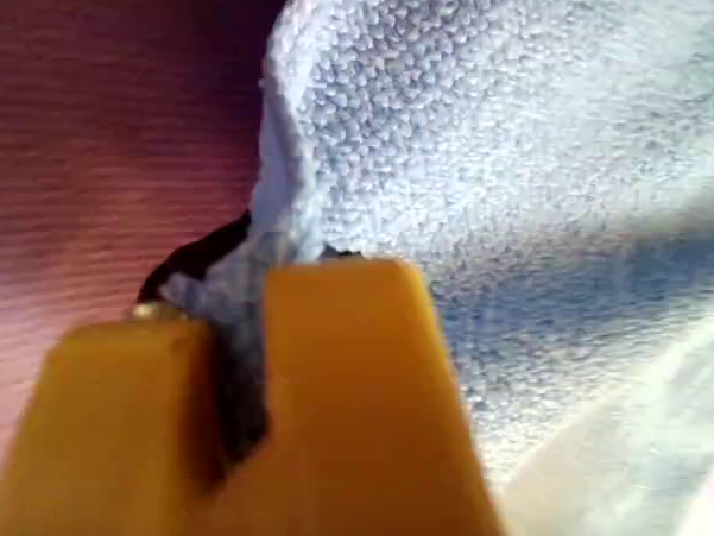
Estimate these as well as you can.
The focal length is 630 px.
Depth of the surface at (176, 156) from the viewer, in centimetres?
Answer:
Around 16.5cm.
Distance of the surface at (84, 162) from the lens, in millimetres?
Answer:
The surface at (84, 162) sits about 157mm away.
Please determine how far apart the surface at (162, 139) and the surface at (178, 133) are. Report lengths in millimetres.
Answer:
5mm
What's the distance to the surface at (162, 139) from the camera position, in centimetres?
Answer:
16.2cm or so.
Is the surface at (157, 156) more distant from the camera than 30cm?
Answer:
no
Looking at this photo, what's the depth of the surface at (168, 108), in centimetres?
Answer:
I'd estimate 15.9cm.
